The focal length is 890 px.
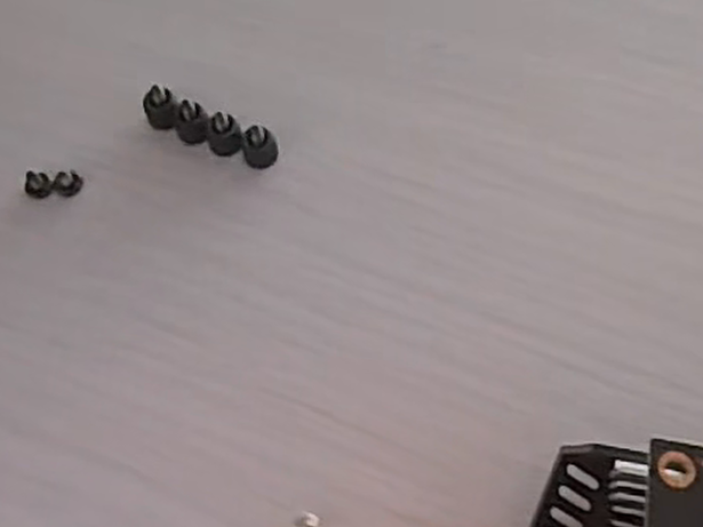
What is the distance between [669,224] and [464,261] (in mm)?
54

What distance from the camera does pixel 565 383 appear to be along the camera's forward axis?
21.9 cm

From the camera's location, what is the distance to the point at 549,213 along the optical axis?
0.23 meters

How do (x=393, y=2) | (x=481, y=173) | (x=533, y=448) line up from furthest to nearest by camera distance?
(x=393, y=2), (x=481, y=173), (x=533, y=448)

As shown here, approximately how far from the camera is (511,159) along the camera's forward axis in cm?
24.0

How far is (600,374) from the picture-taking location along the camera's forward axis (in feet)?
0.72

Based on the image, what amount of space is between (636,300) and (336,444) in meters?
0.08

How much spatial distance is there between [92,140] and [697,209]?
0.16 m

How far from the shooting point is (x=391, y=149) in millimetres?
240

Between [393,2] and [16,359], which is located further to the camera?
[393,2]

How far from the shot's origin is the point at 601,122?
246 mm

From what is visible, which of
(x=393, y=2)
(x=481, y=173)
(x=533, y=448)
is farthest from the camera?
(x=393, y=2)

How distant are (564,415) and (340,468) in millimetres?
54

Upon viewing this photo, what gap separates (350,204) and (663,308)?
8.2cm

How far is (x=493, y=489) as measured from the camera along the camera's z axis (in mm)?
209

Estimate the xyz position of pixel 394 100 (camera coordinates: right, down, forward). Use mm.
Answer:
(12, -46, 247)

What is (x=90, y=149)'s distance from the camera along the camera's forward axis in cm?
23.9

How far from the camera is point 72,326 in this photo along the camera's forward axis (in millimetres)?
222

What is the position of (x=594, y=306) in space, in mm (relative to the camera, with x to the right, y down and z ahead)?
(60, 10, 225)

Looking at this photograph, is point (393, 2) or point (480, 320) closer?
point (480, 320)

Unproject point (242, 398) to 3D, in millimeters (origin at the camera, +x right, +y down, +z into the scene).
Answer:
(-27, 32, 217)

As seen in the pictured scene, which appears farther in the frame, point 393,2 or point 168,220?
point 393,2
